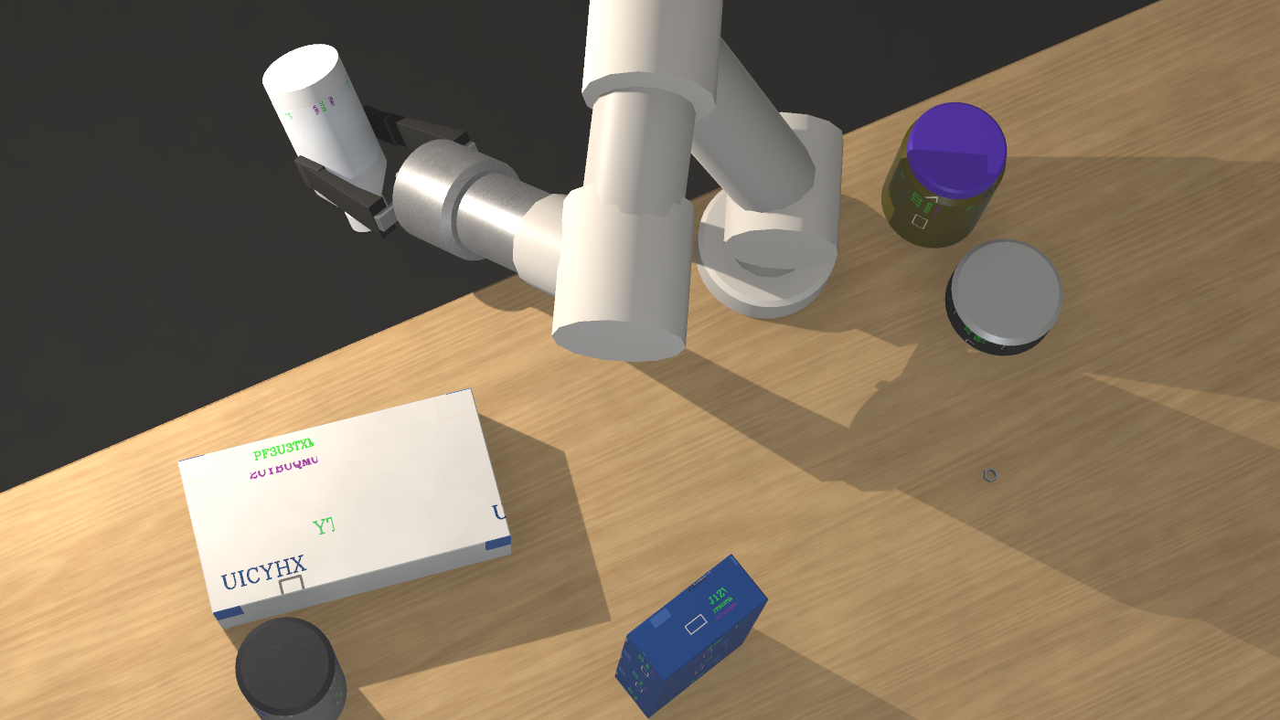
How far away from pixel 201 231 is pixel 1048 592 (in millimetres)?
1071

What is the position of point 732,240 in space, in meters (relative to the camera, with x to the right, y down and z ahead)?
(0.065, -0.084, 1.575)

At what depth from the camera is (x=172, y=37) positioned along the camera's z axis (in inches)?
94.99

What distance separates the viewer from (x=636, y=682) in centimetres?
155.2

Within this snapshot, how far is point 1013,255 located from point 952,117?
0.126m

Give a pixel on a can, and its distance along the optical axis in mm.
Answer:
(1004, 297), 1687 mm

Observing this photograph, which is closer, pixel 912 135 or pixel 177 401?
pixel 912 135

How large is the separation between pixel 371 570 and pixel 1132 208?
0.655 m

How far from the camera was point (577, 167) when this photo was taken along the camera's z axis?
2.396 meters

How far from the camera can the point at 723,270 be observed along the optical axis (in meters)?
1.681

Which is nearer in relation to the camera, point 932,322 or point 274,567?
point 274,567

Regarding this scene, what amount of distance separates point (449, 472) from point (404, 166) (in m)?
0.242

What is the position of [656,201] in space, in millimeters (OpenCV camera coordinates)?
(10, -95, 1342)

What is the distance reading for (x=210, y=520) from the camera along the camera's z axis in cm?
157.6

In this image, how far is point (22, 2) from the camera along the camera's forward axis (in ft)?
7.923

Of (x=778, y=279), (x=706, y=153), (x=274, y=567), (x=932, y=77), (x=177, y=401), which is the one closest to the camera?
(x=706, y=153)

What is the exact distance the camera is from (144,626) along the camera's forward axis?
5.291 ft

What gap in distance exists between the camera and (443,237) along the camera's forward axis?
4.752 ft
